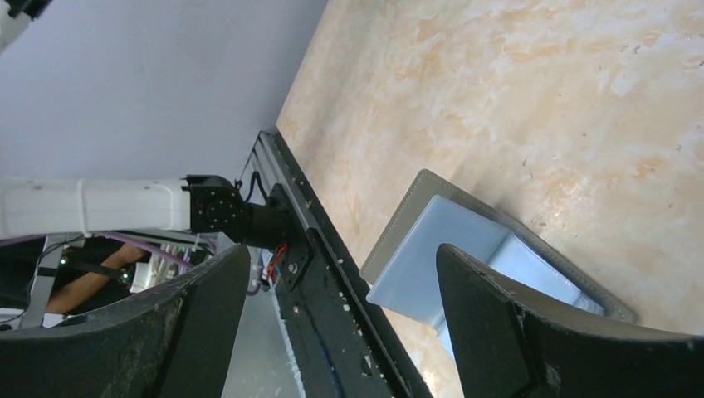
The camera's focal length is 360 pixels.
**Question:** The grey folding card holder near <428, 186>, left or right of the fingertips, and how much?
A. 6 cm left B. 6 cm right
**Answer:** B.

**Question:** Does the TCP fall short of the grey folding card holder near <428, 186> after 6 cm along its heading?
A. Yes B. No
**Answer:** A.

